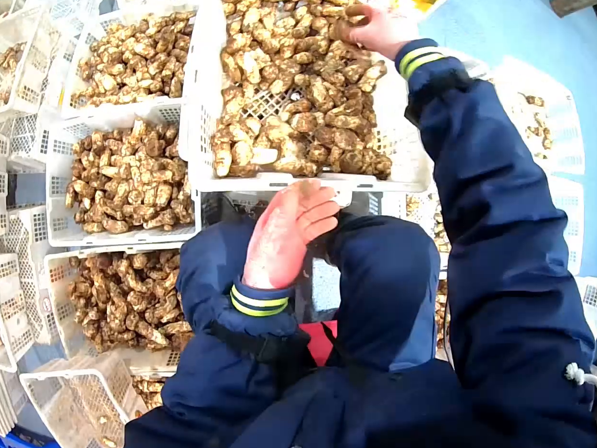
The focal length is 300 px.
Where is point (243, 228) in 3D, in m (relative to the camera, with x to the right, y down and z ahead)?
(-0.071, 0.006, 0.381)

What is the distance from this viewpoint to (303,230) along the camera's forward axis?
0.373 metres

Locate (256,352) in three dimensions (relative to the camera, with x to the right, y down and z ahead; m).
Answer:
(-0.047, 0.144, 0.309)

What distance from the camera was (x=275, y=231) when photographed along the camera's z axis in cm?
30.3

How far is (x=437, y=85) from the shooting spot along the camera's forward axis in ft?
0.894

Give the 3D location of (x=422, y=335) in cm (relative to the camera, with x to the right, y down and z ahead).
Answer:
(19.2, 16.8, 40.2)

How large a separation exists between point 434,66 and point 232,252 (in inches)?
13.12

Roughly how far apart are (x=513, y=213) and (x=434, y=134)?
122 mm

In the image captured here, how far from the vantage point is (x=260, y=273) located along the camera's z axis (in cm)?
31.1

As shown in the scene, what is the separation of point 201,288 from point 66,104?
71.2 cm

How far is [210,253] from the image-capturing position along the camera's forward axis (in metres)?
0.372

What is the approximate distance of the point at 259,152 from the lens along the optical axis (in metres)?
0.470

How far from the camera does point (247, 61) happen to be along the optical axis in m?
0.452

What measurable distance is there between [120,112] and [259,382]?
0.756 meters

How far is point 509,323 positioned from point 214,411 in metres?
0.306

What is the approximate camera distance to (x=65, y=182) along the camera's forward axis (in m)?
0.649

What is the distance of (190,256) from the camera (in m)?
0.381

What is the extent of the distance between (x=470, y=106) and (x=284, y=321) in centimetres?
30.7
